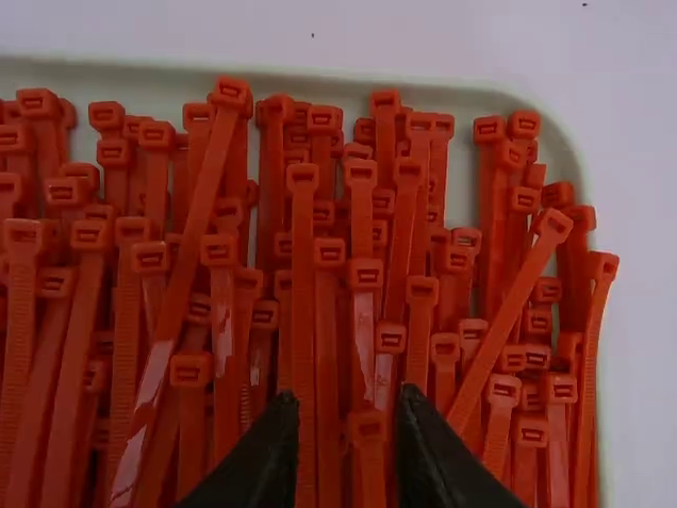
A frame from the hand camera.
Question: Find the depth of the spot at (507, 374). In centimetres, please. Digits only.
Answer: 11.7

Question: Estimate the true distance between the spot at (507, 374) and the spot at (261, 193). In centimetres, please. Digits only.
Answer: 9.1

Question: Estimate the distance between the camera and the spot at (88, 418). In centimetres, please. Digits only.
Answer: 10.4

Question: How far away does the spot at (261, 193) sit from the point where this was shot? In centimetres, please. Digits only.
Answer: 13.1

